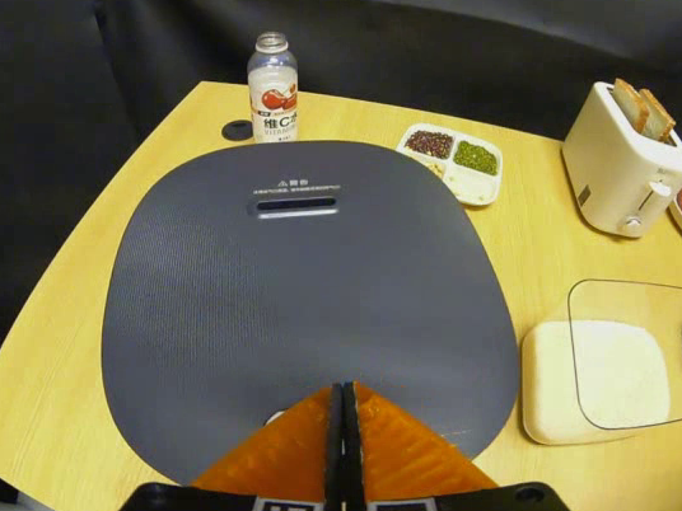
For this image, determine the depth of the divided dish located at (451, 159). A rough figure will do.
52 cm.
For this image, determine the depth of the bottle located at (272, 89). A rough figure will do.
43 cm.
For this image, determine the depth of the white toaster located at (621, 164). A rough figure will do.
39 cm.
For this image, determine the depth of the rice cooker located at (309, 291). A rough figure will do.
19 cm.
For this image, determine the depth of the spot at pixel (608, 83). A rough figure will do.
57 cm.
For this image, determine the depth of the spot at pixel (384, 355). A rough figure will do.
17 cm.
depth of the spot at pixel (213, 19)
A rough figure will do.
59 cm.
how far away is the spot at pixel (557, 229) from the camera in this shot
A rough figure will do.
47 cm.
